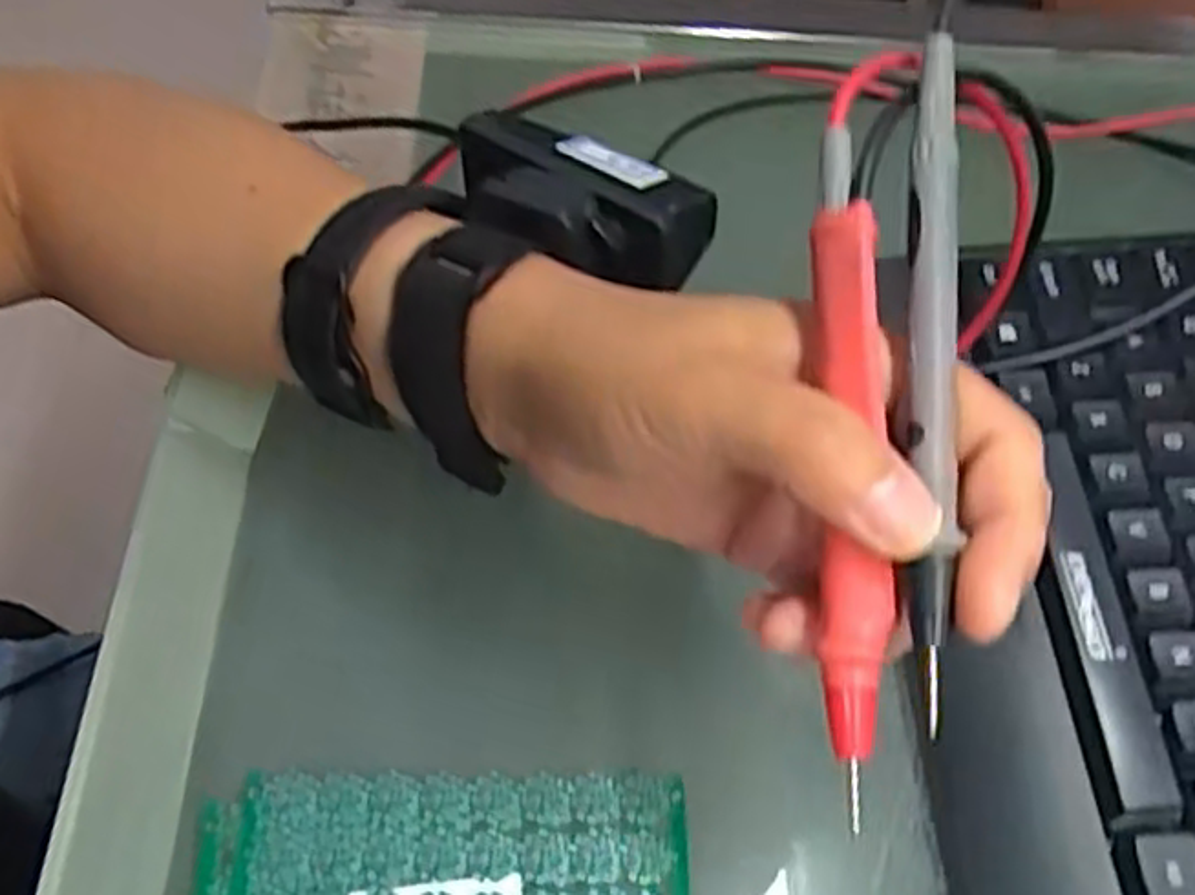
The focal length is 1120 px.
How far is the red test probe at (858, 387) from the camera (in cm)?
22.6
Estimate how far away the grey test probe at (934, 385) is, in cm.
22.8
